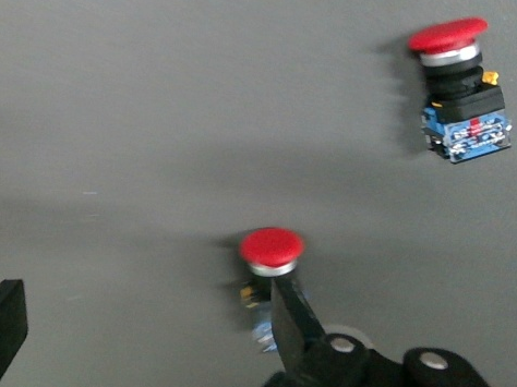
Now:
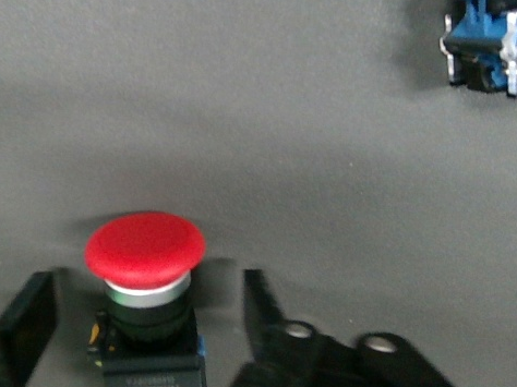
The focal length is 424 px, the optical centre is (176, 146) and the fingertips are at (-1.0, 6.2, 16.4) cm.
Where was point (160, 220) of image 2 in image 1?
[277, 232]
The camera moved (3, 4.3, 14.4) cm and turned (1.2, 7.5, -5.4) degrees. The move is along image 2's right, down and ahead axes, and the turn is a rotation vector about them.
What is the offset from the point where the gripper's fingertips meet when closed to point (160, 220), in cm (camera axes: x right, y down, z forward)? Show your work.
In image 1: (277, 232)
Lens distortion: small
Corrected for the turn = (277, 232) rotated by (-1.2, -7.5, 5.4) degrees = (211, 246)
Parallax in x = 211 − 160 = 51 px
Pixels from centre = 211 − 176 = 35 px
Depth = (focal length × move right − pixels from centre × move ahead) / parallax = (424 × 3 − 35 × 14.4) / 51 = (1272 − 504) / 51 = 768 / 51 = 15.1 cm
Right of the camera = (x − centre x) × depth / focal length = (160 − 176) × 15.1 / 424 = -0.6 cm
Down from the camera = (y − centre y) × depth / focal length = (220 − 146) × 15.1 / 424 = 2.6 cm
From the fingertips = (right, down, depth) − fingertips = (-0.6, 2.6, 15.1) − (-1.0, 6.2, 16.4) = (0.4, -3.6, -1.3) cm
Between the fingers? no
